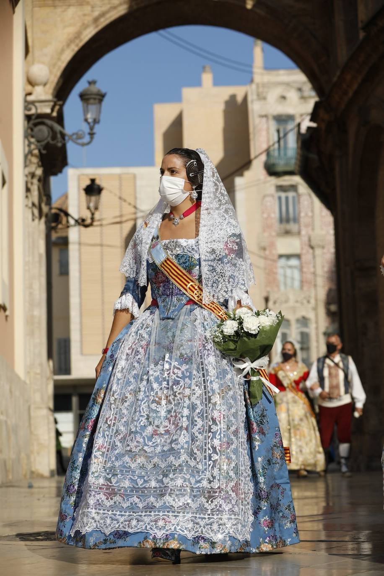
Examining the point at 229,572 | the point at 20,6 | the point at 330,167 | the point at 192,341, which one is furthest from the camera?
the point at 330,167

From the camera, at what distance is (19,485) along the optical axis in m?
12.1

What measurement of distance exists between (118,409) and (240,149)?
160 ft

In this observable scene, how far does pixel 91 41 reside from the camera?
18.5 m

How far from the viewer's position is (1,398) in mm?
12016

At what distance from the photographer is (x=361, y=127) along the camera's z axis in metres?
16.3

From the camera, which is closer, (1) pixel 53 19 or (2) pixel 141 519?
(2) pixel 141 519

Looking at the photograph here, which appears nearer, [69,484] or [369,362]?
[69,484]

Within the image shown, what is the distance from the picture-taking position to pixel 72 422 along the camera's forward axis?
45406mm

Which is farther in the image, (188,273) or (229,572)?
(188,273)

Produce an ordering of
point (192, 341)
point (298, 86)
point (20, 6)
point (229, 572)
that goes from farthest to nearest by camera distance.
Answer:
1. point (298, 86)
2. point (20, 6)
3. point (192, 341)
4. point (229, 572)

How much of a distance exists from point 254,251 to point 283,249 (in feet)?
4.82

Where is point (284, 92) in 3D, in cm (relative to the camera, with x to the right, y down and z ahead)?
(454, -958, 5069)

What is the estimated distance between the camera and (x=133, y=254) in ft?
17.8

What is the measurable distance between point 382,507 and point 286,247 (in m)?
43.1

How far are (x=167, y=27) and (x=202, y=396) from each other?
15.4m

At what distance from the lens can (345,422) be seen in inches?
550

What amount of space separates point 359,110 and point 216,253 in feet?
37.1

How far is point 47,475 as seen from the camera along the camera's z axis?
16.9 metres

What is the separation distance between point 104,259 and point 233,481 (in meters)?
43.4

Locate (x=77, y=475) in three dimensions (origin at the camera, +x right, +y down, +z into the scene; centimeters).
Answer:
(-53, 87, 479)

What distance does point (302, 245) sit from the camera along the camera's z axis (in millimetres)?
50062

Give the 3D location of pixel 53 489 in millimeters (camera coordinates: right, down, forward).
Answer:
(-1511, 2208, 11297)
